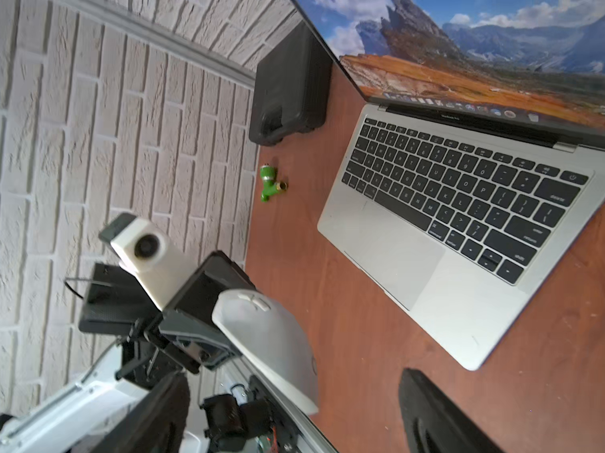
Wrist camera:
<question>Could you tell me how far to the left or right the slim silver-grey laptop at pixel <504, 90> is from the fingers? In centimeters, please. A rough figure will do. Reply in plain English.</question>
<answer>To be in line with the slim silver-grey laptop at pixel <504, 90>, the fingertips should slide 17 cm to the right.</answer>
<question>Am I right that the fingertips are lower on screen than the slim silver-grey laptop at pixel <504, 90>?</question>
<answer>Yes.</answer>
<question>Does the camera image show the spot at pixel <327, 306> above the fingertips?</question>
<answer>Yes.</answer>
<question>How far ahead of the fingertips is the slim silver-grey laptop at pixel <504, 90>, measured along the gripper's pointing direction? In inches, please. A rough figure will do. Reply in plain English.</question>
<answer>Moving straight along its axis, the tool tip reaches the level of the slim silver-grey laptop at pixel <504, 90> after 7 in.</answer>
